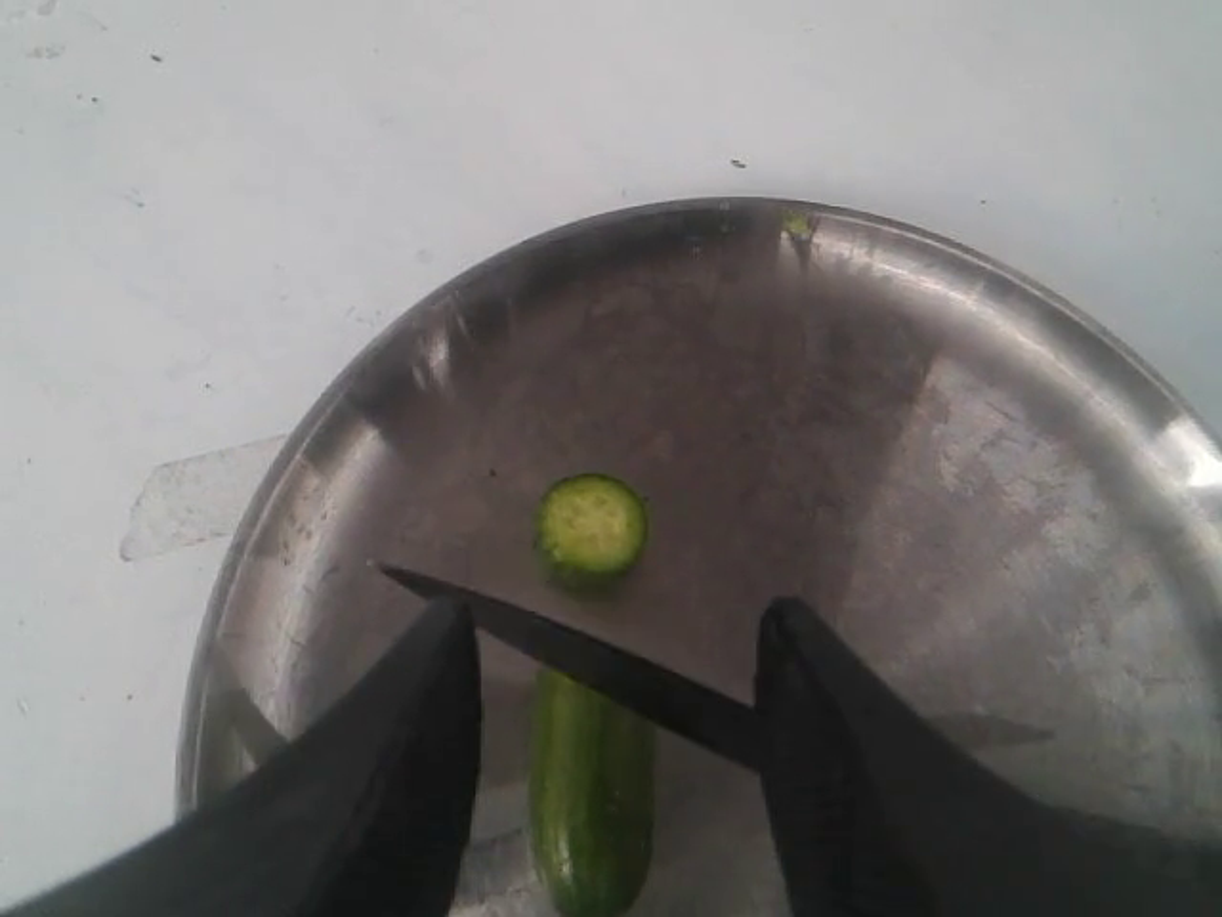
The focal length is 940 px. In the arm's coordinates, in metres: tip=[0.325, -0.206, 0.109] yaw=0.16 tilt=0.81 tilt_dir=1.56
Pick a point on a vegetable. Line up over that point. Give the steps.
Vegetable: at (594, 824)
Going straight down, the gripper lands at: (557, 727)
Gap right in the image ≈ 0.006 m
Gap up in the image ≈ -0.016 m
Image right, in the arm's axes = (cos(yaw), sin(yaw)) = (cos(0.16), sin(0.16)) = (0.987, 0.159)
Image up, in the arm's axes = (-sin(yaw), cos(yaw)) = (-0.159, 0.987)
Move = gap right * image right + gap up * image up = 0.006 * (0.987, 0.159) + (-0.016) * (-0.159, 0.987) = (0.008, -0.015) m
New position = tip + move = (0.325, -0.206) + (0.008, -0.015) = (0.333, -0.221) m
Distance to move = sqrt(0.008^2 + (-0.015)^2) = 0.017 m
Already lined up (within 0.02 m)? 0.017 < 0.02, so yes
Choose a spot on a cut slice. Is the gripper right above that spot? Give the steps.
Cut slice: at (594, 528)
Going straight down, the gripper lands at: (557, 727)
Gap right in the image ≈ 0.008 m
Gap up in the image ≈ 0.042 m
Image right, in the arm's axes = (cos(yaw), sin(yaw)) = (cos(0.16), sin(0.16)) = (0.987, 0.159)
Image up, in the arm's axes = (-sin(yaw), cos(yaw)) = (-0.159, 0.987)
Move = gap right * image right + gap up * image up = 0.008 * (0.987, 0.159) + 0.042 * (-0.159, 0.987) = (0.001, 0.043) m
New position = tip + move = (0.325, -0.206) + (0.001, 0.043) = (0.326, -0.163) m
Distance to move = sqrt(0.001^2 + 0.043^2) = 0.043 m
Lined up (within 0.02 m)? 0.043 >= 0.02, so no
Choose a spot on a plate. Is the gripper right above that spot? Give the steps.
Plate: at (955, 478)
Going straight down, the gripper lands at: (557, 727)
Gap right in the image ≈ 0.104 m
Gap up in the image ≈ 0.065 m
Image right, in the arm's axes = (cos(yaw), sin(yaw)) = (cos(0.16), sin(0.16)) = (0.987, 0.159)
Image up, in the arm's axes = (-sin(yaw), cos(yaw)) = (-0.159, 0.987)
Move = gap right * image right + gap up * image up = 0.104 * (0.987, 0.159) + 0.065 * (-0.159, 0.987) = (0.092, 0.081) m
New position = tip + move = (0.325, -0.206) + (0.092, 0.081) = (0.417, -0.125) m
Distance to move = sqrt(0.092^2 + 0.081^2) = 0.123 m
Lined up (within 0.02 m)? 0.123 >= 0.02, so no
